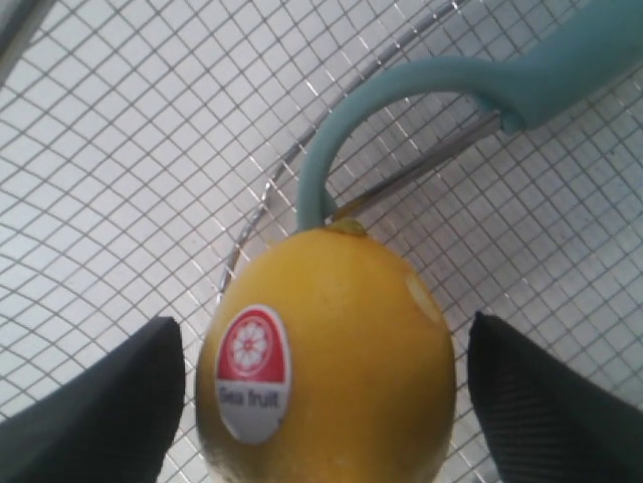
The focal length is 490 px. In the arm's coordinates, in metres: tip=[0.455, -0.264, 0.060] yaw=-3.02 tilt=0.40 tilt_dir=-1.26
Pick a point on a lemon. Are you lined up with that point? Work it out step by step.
Lemon: pixel (327, 352)
Going straight down, the gripper lands at: (326, 351)
Offset right in the image ≈ 0.002 m
Offset up in the image ≈ 0.007 m
Image right, in the arm's axes = (cos(yaw), sin(yaw)) = (cos(-3.02), sin(-3.02)) = (-0.993, -0.121)
Image up, in the arm's axes = (-sin(yaw), cos(yaw)) = (0.121, -0.993)
Move = offset right · image right + offset up · image up = 0.002 · (-0.993, -0.121) + 0.007 · (0.121, -0.993) = (-0.001, -0.007) m
New position = tip + move = (0.455, -0.264) + (-0.001, -0.007) = (0.454, -0.271) m
Length of the move = √((-0.001)² + (-0.007)²) = 0.007 m
Lined up (within 0.02 m)? 0.007 < 0.02, so yes
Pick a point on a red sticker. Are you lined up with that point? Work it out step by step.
Red sticker: pixel (252, 367)
Going straight down, the gripper lands at: (326, 351)
Offset right in the image ≈ -0.012 m
Offset up in the image ≈ 0.004 m
Image right, in the arm's axes = (cos(yaw), sin(yaw)) = (cos(-3.02), sin(-3.02)) = (-0.993, -0.121)
Image up, in the arm's axes = (-sin(yaw), cos(yaw)) = (0.121, -0.993)
Move = offset right · image right + offset up · image up = -0.012 · (-0.993, -0.121) + 0.004 · (0.121, -0.993) = (0.012, -0.003) m
New position = tip + move = (0.455, -0.264) + (0.012, -0.003) = (0.467, -0.267) m
Length of the move = √(0.012² + (-0.003)²) = 0.012 m
Lined up (within 0.02 m)? 0.012 < 0.02, so yes
